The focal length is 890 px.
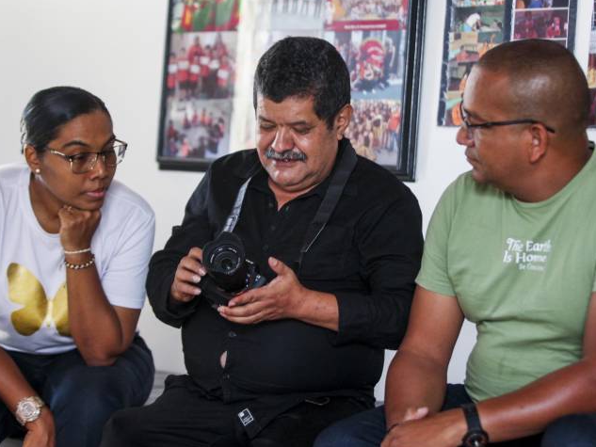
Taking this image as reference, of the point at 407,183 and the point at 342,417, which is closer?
the point at 342,417

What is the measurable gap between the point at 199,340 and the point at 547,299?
2.73 ft

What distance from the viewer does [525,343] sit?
5.89ft

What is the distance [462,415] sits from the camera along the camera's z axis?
1658 mm

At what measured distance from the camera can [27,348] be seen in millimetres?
2333

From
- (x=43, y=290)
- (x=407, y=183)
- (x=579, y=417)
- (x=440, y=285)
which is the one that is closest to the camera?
(x=579, y=417)

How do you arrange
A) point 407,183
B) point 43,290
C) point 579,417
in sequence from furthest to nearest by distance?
point 407,183 > point 43,290 > point 579,417

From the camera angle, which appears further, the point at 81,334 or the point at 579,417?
the point at 81,334

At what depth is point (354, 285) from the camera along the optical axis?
6.92 ft

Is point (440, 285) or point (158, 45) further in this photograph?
point (158, 45)

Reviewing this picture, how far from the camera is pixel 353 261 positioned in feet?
6.88

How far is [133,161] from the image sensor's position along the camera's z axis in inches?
139

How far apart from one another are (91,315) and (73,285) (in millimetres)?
88

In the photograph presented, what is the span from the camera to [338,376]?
204cm

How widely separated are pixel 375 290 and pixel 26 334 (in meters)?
0.92

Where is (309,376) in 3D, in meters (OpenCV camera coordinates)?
(0.03, 0.35, 2.02)

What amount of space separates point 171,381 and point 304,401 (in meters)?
0.39

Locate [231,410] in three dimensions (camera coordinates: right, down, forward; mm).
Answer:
(-154, 431, 2027)

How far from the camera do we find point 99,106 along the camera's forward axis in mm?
2302

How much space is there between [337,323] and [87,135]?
2.66 feet

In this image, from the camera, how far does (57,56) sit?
145 inches

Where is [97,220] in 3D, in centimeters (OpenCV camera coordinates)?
(-52, -1, 229)

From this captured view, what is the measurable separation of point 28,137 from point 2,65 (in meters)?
1.67
